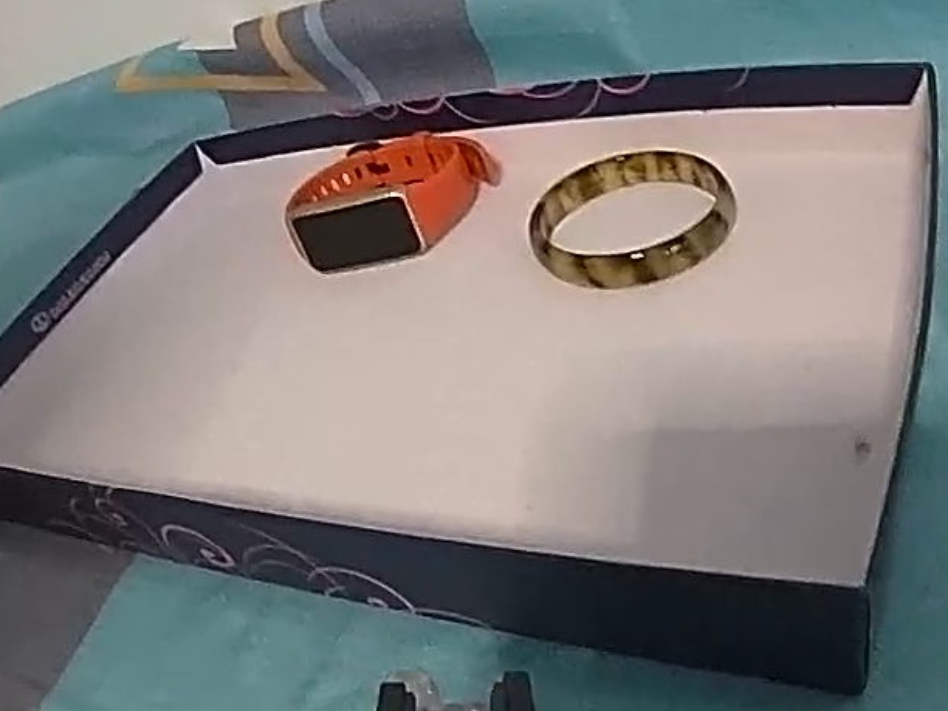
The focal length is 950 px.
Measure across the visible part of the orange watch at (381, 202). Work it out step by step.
True span ≈ 7.5 cm
Edges: (287, 224), (500, 175)
Span in the image = √((500 - 287)² + (224 - 175)²) = 219 px
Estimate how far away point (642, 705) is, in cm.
17.0
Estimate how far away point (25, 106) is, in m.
0.561
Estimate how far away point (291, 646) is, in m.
0.212
